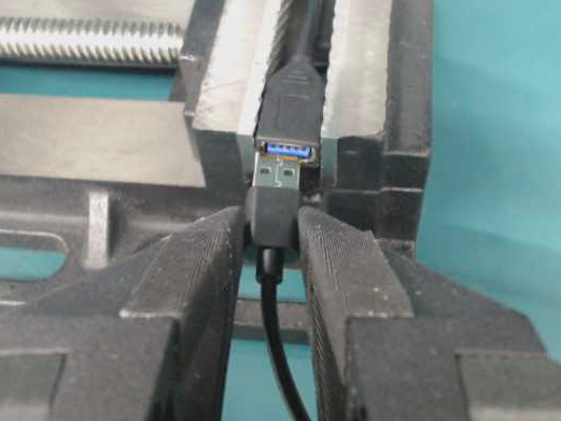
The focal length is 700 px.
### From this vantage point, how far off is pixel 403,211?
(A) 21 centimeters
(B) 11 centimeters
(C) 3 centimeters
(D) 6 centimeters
A

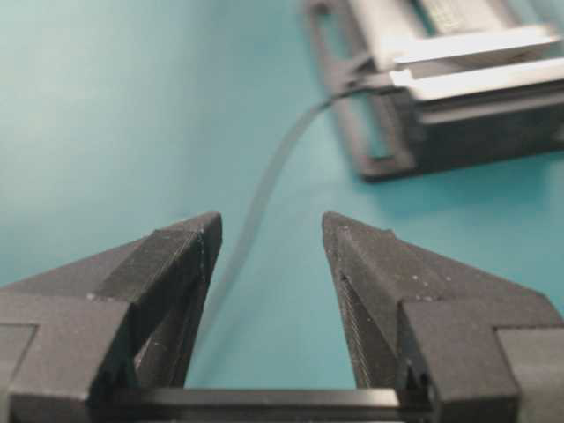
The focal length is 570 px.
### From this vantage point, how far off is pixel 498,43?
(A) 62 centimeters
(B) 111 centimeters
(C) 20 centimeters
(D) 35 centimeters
D

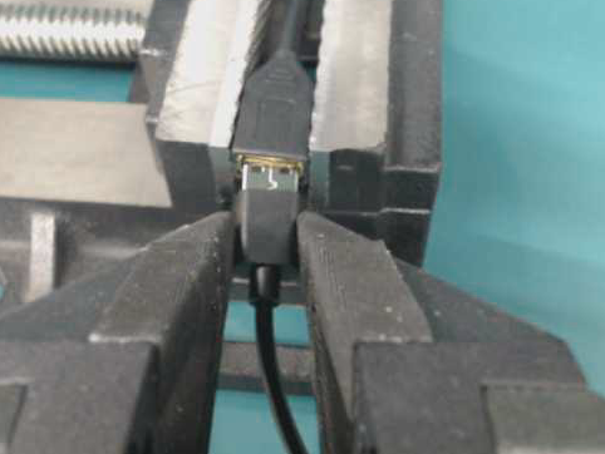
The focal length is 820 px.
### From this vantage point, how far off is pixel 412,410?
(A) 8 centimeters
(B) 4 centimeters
A

